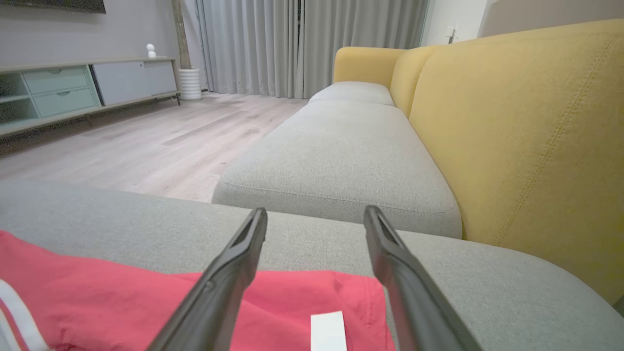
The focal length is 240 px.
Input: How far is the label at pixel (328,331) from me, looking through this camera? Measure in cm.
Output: Roughly 17.8 centimeters.
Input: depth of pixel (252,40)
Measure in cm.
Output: The depth is 322.2 centimeters.
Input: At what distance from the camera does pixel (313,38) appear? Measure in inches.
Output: Approximately 121.4 inches.
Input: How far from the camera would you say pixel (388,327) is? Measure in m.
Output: It's 0.205 meters away.
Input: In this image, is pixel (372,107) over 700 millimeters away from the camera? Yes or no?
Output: Yes.
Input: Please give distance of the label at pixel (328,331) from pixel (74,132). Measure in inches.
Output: About 100.1 inches.
